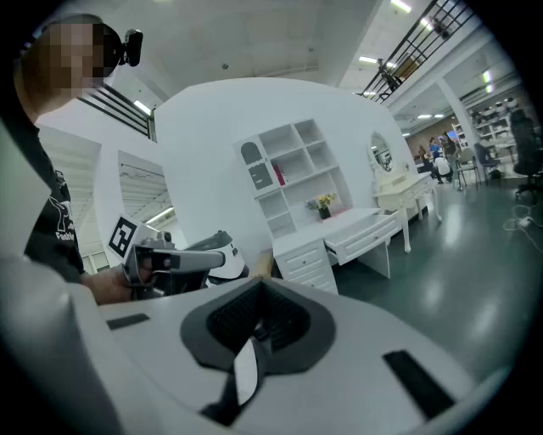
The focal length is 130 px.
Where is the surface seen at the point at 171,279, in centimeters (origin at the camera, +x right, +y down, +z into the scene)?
(-12.7, 8.4, 13.9)

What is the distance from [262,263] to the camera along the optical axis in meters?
1.129

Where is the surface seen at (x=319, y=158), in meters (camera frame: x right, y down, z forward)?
(0.674, -0.749, 1.489)

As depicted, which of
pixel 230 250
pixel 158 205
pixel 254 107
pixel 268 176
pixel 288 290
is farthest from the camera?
pixel 158 205

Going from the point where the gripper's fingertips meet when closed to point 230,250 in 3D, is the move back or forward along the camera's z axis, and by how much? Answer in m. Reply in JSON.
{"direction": "forward", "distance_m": 1.038}

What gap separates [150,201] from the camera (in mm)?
2717

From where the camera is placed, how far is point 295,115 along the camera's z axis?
146.7cm

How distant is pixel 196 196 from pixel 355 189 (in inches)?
83.57

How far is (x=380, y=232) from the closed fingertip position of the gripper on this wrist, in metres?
1.002

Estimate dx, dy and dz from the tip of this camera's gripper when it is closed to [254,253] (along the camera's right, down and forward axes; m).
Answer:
(-0.150, 0.404, 1.463)

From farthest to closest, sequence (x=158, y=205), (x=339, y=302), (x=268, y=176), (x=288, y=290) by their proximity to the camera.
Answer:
(x=158, y=205) → (x=268, y=176) → (x=288, y=290) → (x=339, y=302)

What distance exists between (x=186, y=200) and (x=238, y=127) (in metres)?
1.226

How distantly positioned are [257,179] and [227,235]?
2.111ft

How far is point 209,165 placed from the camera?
60.59 inches

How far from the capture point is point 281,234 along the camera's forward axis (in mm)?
1529

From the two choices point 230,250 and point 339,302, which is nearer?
point 339,302

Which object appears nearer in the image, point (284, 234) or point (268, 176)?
point (268, 176)

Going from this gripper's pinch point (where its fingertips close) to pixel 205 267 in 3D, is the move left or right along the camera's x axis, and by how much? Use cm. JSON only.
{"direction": "left", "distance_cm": 7.3}

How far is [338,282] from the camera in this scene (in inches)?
52.33

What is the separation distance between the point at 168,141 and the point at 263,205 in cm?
181.6

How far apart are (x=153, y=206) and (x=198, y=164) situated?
262.6cm

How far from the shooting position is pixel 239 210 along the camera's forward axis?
155.2 cm

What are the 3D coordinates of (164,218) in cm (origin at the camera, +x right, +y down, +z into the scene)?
(-288.7, 4.6, 306.5)

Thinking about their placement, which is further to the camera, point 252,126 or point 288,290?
point 252,126

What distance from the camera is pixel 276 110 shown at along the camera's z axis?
1.472 metres

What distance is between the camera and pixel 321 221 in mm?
1363

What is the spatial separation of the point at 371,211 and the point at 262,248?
4.056 feet
